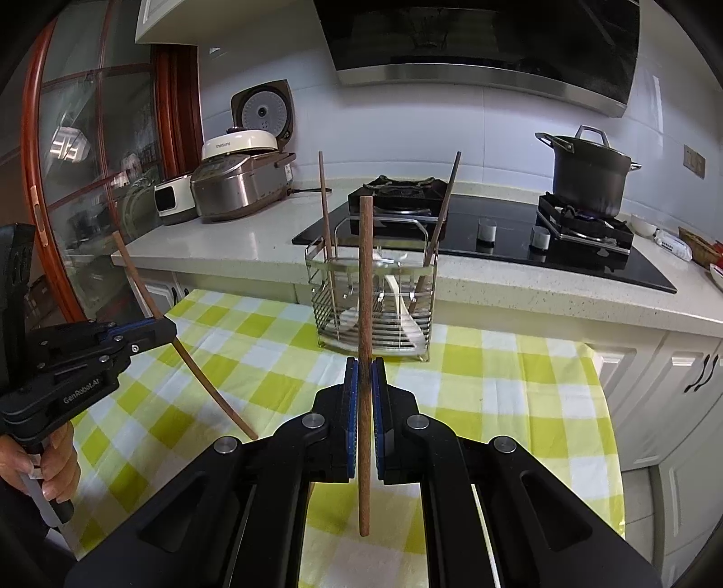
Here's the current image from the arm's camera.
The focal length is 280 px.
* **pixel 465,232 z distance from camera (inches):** 19.2
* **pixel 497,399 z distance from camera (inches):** 11.8
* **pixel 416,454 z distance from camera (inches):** 2.7
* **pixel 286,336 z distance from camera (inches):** 16.9
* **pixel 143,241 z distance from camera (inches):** 28.9
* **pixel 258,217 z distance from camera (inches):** 28.1
